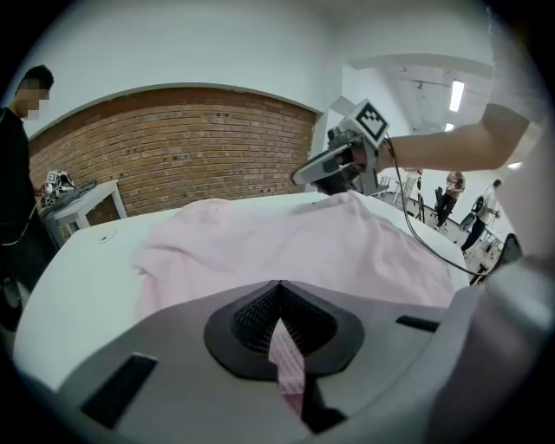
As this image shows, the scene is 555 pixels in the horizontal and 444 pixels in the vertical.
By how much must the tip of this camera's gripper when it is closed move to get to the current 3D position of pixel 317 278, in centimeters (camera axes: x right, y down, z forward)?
(4.6, 2.7, 5.2)

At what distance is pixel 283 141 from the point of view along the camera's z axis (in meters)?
1.32

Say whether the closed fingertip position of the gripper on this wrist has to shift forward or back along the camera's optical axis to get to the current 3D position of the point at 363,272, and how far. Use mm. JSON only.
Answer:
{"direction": "forward", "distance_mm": 57}

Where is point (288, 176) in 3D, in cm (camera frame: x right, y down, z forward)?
(13.9, -52.9, 157.8)

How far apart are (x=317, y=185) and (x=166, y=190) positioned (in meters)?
1.28

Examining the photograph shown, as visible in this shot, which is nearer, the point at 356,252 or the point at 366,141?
the point at 366,141

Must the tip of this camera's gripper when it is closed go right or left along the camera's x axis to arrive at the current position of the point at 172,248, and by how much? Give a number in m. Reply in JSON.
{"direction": "left", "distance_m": 0.173}

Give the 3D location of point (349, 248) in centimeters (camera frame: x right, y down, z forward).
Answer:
(12.8, 5.2, 21.1)

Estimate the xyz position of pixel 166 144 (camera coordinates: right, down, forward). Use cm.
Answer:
(-89.8, -60.5, 78.2)

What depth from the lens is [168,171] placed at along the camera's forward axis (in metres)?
0.89

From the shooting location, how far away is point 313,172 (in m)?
0.20

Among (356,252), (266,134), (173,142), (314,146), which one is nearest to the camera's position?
(356,252)

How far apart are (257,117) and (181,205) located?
3.661 ft

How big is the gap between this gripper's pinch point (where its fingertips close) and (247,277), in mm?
66

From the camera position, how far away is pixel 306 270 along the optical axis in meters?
0.17

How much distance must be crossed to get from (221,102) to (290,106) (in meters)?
0.71

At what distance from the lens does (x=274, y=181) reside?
59.58 inches

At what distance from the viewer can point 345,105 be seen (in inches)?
44.64

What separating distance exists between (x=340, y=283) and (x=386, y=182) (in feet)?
16.66

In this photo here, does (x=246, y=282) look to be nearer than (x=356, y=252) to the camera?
Yes

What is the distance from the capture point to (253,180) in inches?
53.96

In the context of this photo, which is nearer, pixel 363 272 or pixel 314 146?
pixel 363 272

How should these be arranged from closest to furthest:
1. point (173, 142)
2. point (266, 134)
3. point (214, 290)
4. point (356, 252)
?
point (214, 290)
point (356, 252)
point (173, 142)
point (266, 134)

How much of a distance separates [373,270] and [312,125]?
5.789ft

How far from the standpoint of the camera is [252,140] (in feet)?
3.79

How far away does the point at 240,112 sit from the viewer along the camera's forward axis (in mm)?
965

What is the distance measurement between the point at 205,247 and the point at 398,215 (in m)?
0.66
